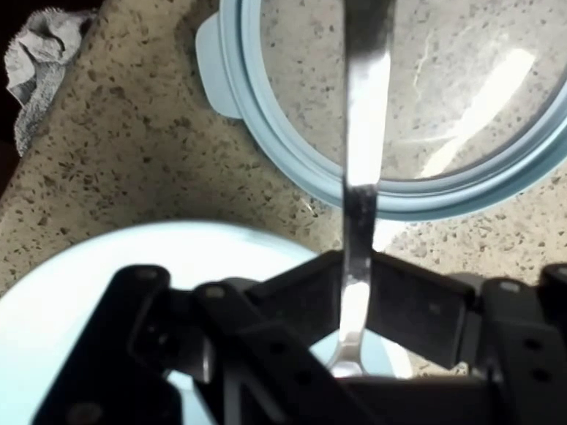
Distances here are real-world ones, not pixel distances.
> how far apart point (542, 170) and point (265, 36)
152 mm.
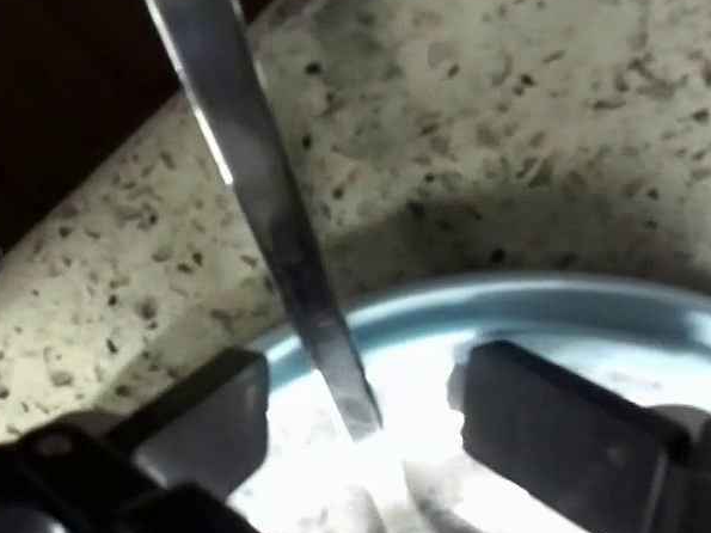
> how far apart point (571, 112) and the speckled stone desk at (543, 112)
5 mm.
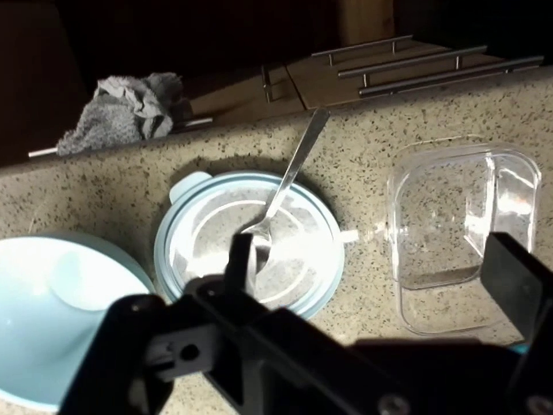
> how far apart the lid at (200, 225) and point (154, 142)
90 mm.
